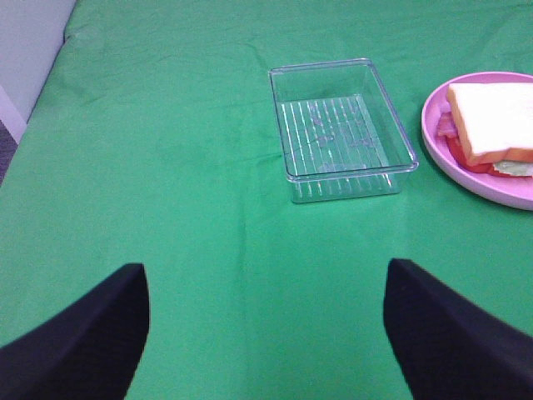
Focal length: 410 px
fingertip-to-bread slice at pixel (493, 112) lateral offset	Right by 251 mm.
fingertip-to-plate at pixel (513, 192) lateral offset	Right by 266 mm.
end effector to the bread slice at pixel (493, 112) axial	339 mm.
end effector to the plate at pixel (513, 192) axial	300 mm.
